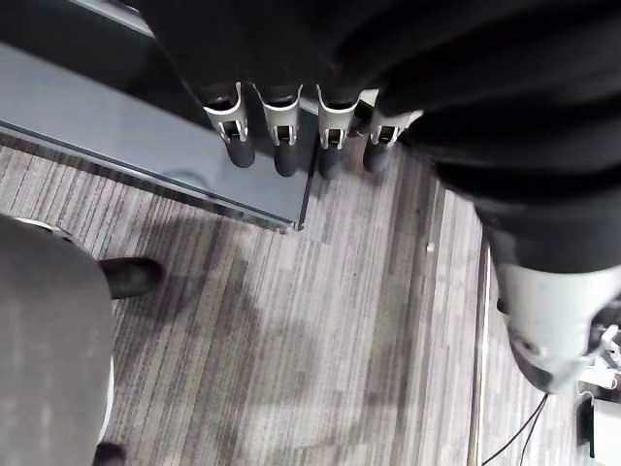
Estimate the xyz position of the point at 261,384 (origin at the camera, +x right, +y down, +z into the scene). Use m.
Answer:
(-0.124, 0.306, 0.634)

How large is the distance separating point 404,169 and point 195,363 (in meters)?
0.758

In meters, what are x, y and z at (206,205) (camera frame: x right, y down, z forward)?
(-0.234, -0.075, 0.610)

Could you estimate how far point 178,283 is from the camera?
22.49 inches

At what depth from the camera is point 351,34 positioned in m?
0.061

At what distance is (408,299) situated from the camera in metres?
0.871

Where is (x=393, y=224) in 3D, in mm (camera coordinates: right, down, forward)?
(217, -50, 868)

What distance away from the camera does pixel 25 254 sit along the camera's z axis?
176mm

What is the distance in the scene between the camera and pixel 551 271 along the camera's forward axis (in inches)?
3.42

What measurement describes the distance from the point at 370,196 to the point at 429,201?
244mm

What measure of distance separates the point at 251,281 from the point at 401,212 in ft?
1.624

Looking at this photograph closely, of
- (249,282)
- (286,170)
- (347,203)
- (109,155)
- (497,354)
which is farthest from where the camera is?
(497,354)

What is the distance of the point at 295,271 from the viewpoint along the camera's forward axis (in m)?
0.697

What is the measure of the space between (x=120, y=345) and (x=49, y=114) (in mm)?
373

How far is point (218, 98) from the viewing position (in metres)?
0.100

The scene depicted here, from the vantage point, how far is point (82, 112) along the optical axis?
399 mm

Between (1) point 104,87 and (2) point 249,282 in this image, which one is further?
(2) point 249,282

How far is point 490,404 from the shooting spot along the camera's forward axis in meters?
1.012

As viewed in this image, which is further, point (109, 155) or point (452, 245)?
point (452, 245)

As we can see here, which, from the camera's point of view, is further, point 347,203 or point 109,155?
point 347,203

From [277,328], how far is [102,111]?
1.635ft

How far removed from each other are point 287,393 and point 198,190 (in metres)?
0.477

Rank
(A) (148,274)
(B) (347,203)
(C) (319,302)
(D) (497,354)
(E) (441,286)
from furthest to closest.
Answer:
(D) (497,354) > (E) (441,286) > (B) (347,203) > (C) (319,302) > (A) (148,274)
